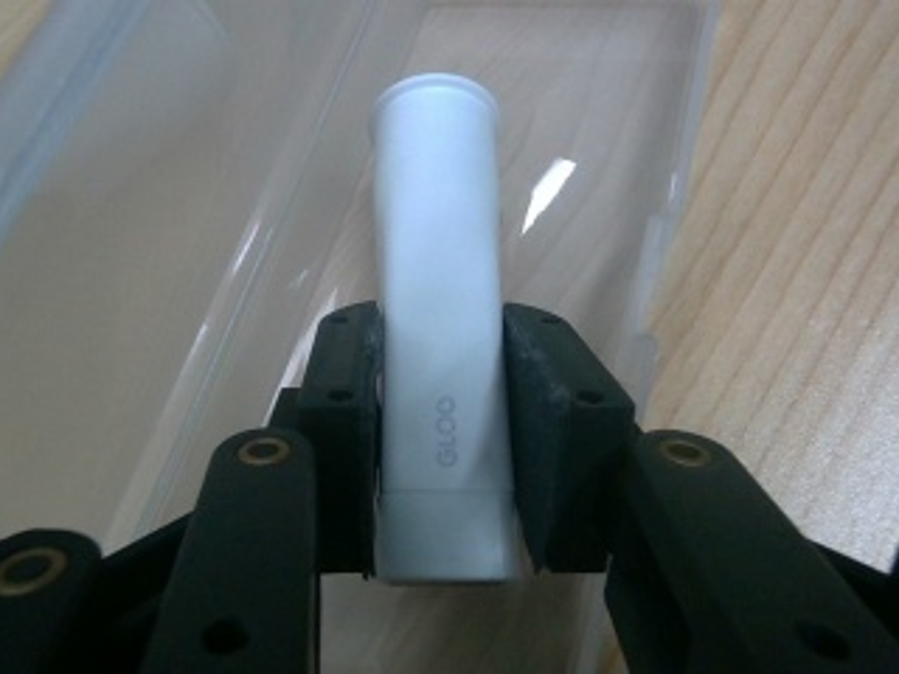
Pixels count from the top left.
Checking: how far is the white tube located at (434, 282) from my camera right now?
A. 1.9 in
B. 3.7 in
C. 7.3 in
B.
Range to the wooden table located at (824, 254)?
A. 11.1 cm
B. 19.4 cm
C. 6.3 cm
A.
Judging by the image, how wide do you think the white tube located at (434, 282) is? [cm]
1.8 cm
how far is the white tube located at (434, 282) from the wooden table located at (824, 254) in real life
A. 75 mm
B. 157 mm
A.
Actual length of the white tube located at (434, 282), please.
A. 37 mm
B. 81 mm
B.
